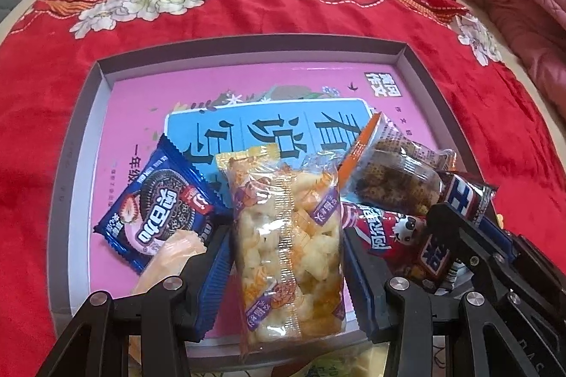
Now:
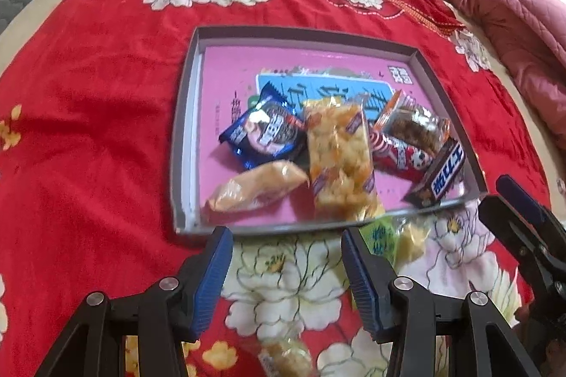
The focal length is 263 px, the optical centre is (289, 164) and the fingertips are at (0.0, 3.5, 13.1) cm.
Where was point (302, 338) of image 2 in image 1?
out of view
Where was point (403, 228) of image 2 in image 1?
[358, 358]
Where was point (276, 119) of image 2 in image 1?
[165, 198]
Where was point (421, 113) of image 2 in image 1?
[410, 152]
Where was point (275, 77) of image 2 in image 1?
[190, 115]
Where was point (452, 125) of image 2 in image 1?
[458, 154]
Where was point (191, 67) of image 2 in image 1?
[87, 116]
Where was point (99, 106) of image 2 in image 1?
[0, 179]
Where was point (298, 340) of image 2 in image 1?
out of view
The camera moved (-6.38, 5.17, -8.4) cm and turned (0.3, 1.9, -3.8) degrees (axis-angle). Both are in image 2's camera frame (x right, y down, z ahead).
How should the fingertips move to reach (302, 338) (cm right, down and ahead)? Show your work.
In image 1: out of view, so can't triangulate
Depth ≈ 16.4 cm
Right of the camera ≈ 1.0 cm
Down from the camera ≈ 12.9 cm
Offset = (right, down, depth) − fingertips = (1.0, 12.9, 16.4) − (0.0, 3.5, 13.1) = (1.0, 9.4, 3.3) cm
Is that point where the fingertips would close? no
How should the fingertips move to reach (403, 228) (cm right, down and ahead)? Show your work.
In image 1: (358, 358)
Lens distortion: too large to triangulate
Depth ≈ 18.9 cm
Right of the camera ≈ 9.0 cm
Down from the camera ≈ 5.0 cm
Offset = (right, down, depth) − fingertips = (9.0, 5.0, 18.9) − (0.0, 3.5, 13.1) = (9.0, 1.5, 5.8) cm
Is that point where the fingertips would close? no
